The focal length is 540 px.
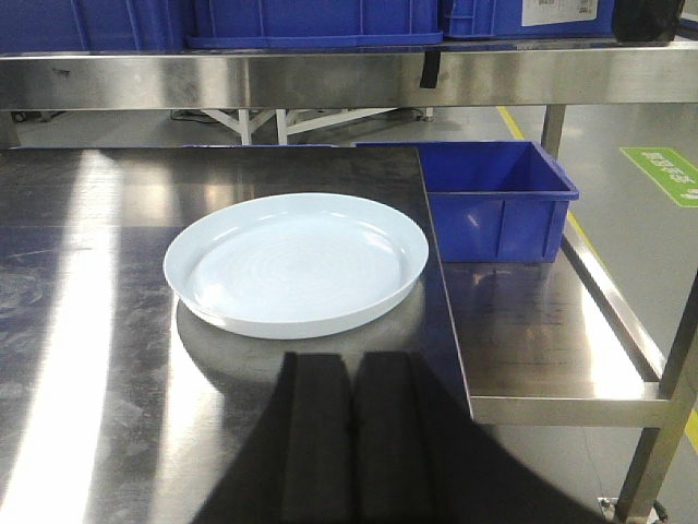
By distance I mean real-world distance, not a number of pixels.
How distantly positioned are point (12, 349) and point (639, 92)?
606 mm

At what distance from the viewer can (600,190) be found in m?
2.10

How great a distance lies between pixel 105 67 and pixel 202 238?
0.963 feet

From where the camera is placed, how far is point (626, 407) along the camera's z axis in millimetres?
839

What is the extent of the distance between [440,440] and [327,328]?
22.7 cm

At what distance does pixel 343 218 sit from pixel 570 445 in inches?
39.55

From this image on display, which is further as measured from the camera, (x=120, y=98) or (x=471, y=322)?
(x=471, y=322)

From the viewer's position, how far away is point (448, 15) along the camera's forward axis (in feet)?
2.45

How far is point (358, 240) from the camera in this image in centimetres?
42.3

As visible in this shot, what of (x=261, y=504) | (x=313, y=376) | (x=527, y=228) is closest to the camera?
(x=261, y=504)

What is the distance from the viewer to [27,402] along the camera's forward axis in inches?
11.21

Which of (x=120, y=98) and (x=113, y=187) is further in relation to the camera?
(x=120, y=98)

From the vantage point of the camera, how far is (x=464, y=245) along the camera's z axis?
1177 millimetres

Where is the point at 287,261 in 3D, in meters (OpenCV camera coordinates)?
(-0.047, 0.014, 0.400)

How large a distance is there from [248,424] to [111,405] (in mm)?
74

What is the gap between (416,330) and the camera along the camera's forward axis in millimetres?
325

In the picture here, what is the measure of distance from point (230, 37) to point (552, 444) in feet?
3.44

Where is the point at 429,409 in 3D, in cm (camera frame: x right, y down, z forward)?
(1.4, 2.9, 9.3)

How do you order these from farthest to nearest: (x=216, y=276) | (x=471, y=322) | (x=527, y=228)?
(x=527, y=228) > (x=471, y=322) > (x=216, y=276)

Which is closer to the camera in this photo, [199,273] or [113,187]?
[199,273]

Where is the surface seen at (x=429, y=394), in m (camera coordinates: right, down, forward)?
(0.014, 0.028, 0.098)

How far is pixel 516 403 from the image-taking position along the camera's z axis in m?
0.84

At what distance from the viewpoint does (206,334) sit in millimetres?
330
